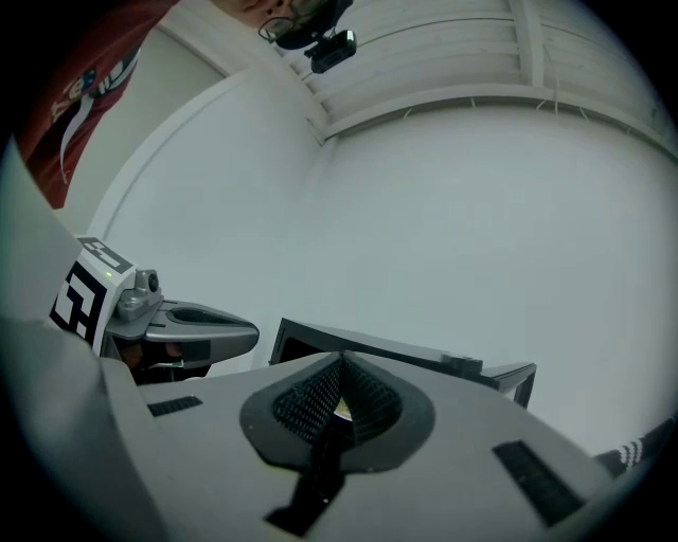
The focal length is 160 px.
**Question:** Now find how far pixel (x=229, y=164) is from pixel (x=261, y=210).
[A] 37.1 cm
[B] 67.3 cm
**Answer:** A

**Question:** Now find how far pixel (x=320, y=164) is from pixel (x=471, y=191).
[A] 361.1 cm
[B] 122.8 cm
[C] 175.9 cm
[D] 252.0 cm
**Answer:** B

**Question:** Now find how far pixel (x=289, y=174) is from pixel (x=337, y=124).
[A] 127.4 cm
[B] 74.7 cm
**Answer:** B

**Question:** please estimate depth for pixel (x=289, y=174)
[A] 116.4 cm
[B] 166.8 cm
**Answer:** A

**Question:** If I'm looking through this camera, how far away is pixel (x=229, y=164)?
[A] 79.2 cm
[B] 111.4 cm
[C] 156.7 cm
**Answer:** A

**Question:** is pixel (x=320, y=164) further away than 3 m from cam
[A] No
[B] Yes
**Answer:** A

